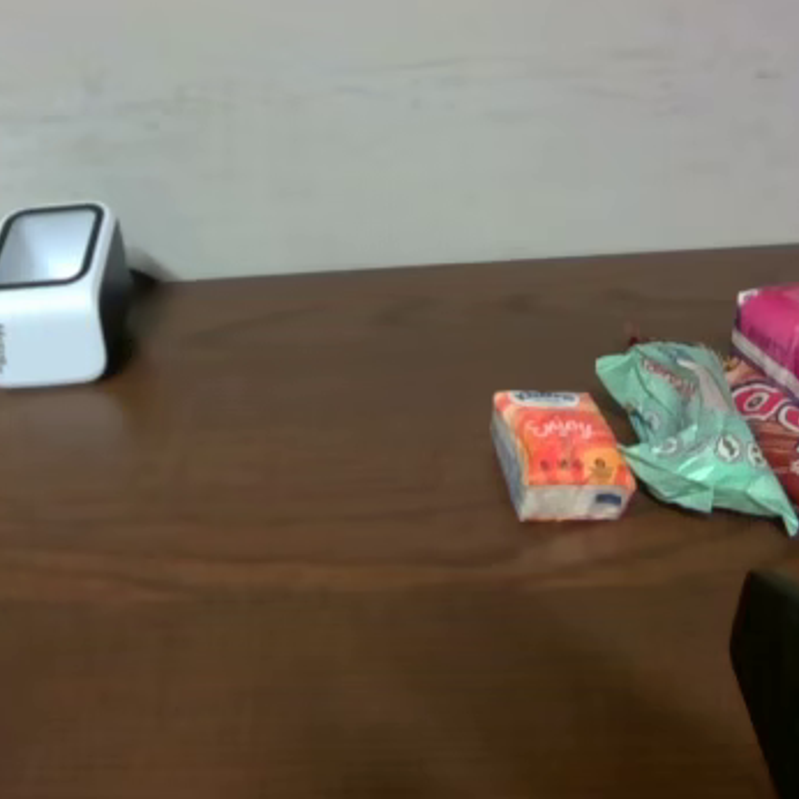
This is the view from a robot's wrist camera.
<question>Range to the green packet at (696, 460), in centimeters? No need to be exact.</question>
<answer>The green packet at (696, 460) sits about 33 cm away.</answer>
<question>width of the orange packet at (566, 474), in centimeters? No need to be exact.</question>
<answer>Around 5 cm, I'd say.</answer>
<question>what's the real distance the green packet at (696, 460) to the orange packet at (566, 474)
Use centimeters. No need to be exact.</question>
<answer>About 6 cm.</answer>
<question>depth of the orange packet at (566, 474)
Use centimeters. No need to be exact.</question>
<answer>Somewhere near 34 cm.</answer>
